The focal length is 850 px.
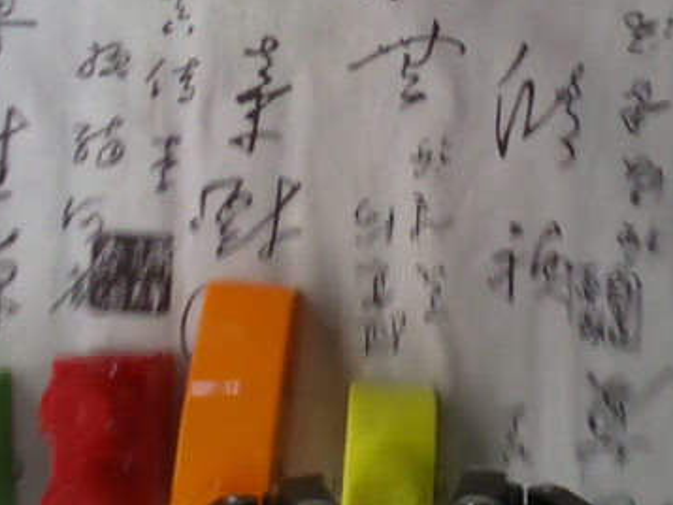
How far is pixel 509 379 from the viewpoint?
326mm

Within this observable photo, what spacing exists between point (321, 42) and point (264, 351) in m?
0.123

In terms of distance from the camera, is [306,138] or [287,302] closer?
[287,302]

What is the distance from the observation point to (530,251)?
0.328 meters

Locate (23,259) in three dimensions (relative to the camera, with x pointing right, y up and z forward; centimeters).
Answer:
(-11.7, -0.2, 33.4)

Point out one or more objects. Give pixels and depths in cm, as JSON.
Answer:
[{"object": "yellow brick", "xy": [391, 451], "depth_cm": 28.2}, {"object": "orange brick", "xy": [234, 400], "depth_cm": 29.4}]

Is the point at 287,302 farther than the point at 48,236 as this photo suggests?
No

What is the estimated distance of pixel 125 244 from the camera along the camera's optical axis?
1.093ft

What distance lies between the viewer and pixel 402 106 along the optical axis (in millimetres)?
332

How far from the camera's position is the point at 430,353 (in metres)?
0.327

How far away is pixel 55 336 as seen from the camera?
33.2cm

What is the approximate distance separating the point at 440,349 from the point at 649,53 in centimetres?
14.4

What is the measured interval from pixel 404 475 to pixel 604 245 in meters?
0.124

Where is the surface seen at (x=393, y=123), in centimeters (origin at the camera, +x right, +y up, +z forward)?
(2.2, 5.1, 33.2)

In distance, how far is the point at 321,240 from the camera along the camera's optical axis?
1.086 ft

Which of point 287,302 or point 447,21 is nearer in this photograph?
point 287,302

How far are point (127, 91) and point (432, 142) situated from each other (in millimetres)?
119

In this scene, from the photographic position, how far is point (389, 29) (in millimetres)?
332
